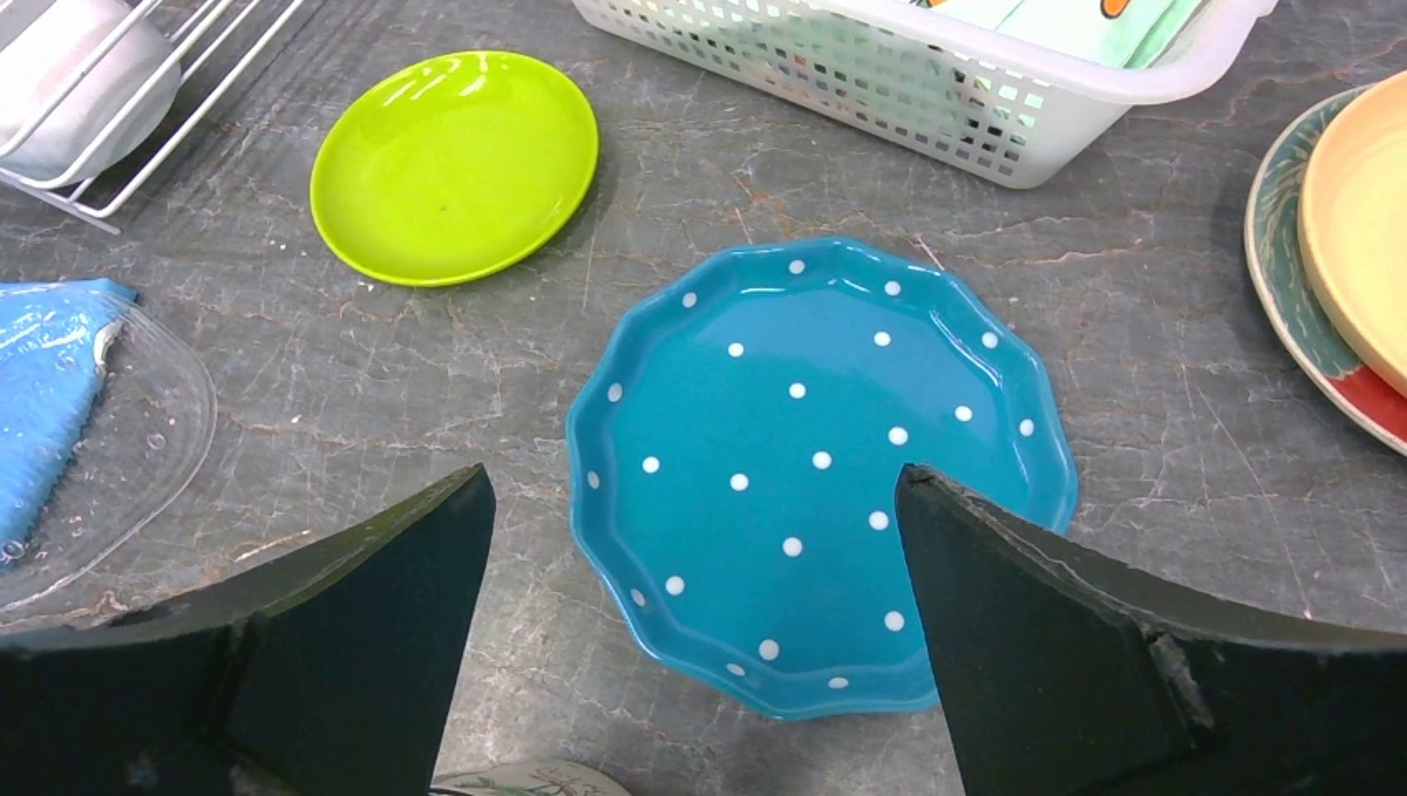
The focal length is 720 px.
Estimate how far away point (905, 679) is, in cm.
25.3
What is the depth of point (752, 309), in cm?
32.3
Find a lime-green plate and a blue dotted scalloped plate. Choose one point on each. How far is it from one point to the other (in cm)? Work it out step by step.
Lime-green plate: at (457, 156), depth ≈ 38.2 cm
Blue dotted scalloped plate: at (818, 365), depth ≈ 31.1 cm
Offset in the image plane ≈ 21.5 cm
Depth offset = 38.2 − 31.1 = 7.1 cm
Total distance = √(offset in the image plane² + depth offset²) = √(21.5² + 7.1²) = 22.6 cm
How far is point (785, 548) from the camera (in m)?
0.281
